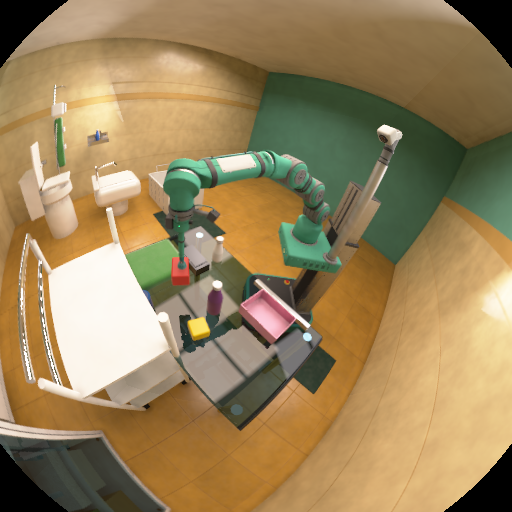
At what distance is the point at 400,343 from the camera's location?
3.704ft

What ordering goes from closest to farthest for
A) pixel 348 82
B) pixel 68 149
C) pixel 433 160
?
pixel 68 149 < pixel 433 160 < pixel 348 82

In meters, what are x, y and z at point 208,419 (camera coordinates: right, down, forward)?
(-0.312, 1.072, 0.904)

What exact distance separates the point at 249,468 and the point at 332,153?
434.7 cm

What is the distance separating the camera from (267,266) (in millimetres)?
2103

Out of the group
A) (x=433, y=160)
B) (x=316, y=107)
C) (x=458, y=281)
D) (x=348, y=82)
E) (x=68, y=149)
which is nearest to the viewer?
(x=458, y=281)

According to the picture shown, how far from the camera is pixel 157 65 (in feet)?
5.299

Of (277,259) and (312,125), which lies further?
(312,125)

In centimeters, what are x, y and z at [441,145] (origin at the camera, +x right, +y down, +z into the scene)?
(294.0, -175.1, 161.8)

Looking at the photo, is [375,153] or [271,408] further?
[375,153]

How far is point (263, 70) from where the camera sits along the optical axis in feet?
9.344

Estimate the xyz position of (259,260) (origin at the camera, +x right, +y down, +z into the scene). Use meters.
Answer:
(0.039, 0.050, 2.141)

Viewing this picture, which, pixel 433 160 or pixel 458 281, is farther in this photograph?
pixel 433 160

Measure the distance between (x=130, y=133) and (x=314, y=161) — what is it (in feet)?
11.271

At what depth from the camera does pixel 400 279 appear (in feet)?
7.260

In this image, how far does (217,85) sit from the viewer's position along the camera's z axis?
8.489 ft

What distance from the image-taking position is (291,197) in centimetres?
375.0

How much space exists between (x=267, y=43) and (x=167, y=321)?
3.256 metres

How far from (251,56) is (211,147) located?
2.153 m

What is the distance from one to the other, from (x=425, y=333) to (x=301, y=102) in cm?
421.4

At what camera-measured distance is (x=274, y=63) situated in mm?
2280

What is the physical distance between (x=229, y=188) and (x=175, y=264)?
3.028 m

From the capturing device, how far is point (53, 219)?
130.7 cm
